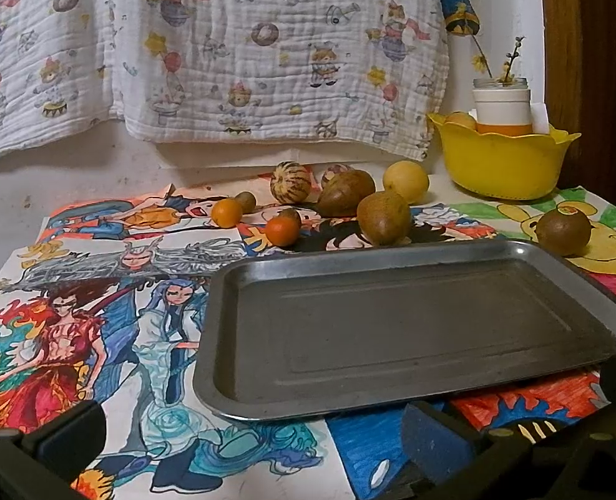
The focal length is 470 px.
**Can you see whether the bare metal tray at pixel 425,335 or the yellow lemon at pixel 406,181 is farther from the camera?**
the yellow lemon

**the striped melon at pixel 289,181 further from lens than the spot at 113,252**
yep

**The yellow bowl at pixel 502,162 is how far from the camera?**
54.6 cm

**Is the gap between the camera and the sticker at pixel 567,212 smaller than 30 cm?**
nope

